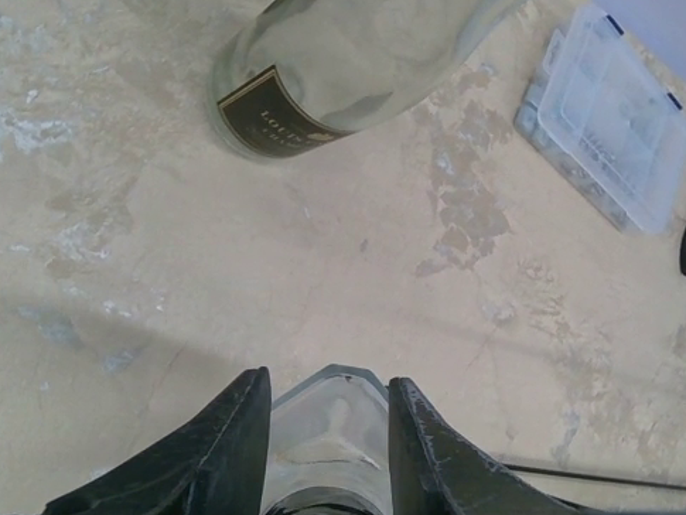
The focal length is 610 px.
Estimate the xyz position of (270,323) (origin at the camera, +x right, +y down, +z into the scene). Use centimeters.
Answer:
(-4.9, 4.6, 42.2)

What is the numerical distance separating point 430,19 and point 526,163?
34.1 centimetres

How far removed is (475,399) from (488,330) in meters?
0.061

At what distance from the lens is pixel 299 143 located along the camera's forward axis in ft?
1.188

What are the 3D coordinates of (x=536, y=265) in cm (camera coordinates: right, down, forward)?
(18.2, 0.7, 56.6)

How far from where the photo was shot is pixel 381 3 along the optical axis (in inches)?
10.11

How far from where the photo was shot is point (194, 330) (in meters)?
0.393

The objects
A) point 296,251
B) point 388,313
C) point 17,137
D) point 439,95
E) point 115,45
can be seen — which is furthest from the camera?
point 439,95

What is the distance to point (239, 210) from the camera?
41.2 cm

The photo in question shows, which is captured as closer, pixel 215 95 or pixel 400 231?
pixel 215 95

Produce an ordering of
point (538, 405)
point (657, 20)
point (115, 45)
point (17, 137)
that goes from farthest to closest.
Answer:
point (657, 20), point (538, 405), point (115, 45), point (17, 137)

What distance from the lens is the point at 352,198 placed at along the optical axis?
1.511 ft

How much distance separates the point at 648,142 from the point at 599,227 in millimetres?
95

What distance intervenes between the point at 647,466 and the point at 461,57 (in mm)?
570

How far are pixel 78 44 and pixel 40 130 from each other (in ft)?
0.186

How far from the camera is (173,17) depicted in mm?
394

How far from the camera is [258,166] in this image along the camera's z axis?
1.382ft

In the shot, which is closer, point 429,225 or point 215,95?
point 215,95

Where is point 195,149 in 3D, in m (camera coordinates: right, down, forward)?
(-0.094, -0.069, 0.398)

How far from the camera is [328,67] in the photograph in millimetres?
288

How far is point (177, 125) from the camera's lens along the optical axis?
0.393 metres

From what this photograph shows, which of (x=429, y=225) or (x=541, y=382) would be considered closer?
(x=429, y=225)

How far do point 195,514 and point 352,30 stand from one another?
236mm
